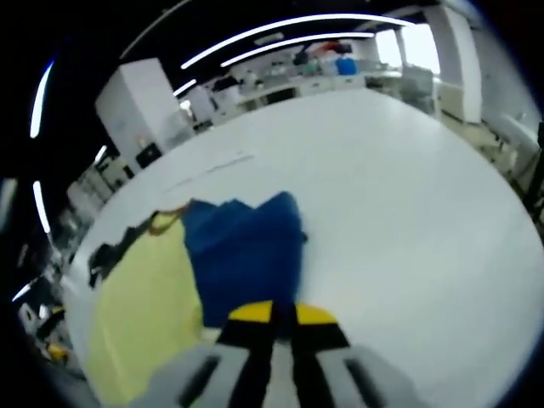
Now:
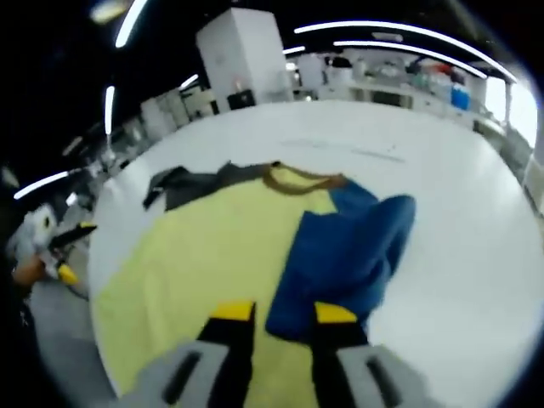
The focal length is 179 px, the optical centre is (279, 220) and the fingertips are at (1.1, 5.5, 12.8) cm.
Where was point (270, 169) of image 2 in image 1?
[151, 219]
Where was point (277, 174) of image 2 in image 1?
[154, 222]
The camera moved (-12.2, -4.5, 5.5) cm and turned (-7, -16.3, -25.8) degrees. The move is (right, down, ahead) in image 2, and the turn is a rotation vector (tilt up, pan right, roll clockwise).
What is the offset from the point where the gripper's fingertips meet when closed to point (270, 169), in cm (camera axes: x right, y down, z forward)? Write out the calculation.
Same point in image 1: (151, 219)
Lens distortion: too large to triangulate
Estimated depth: about 29.7 cm
Right of the camera: about -1.5 cm
Down from the camera: about -8.7 cm
Offset = (right, down, depth) - fingertips = (-1.5, -8.7, 29.7) - (1.1, 5.5, 12.8) = (-2.6, -14.2, 16.9) cm
Would closing now pinch that exact spot? no
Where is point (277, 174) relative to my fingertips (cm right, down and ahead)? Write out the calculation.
Same point in image 1: (154, 222)
Lens distortion: too large to triangulate
Estimated depth: about 28.3 cm
Right of the camera = (x - centre x) * depth / focal length = (277 - 279) * 28.3 / 179 = -0.3 cm
Down from the camera = (y - centre y) * depth / focal length = (174 - 220) * 28.3 / 179 = -7.3 cm
Offset = (right, down, depth) - fingertips = (-0.3, -7.3, 28.3) - (1.1, 5.5, 12.8) = (-1.4, -12.8, 15.5) cm
Would closing now pinch that exact spot? no
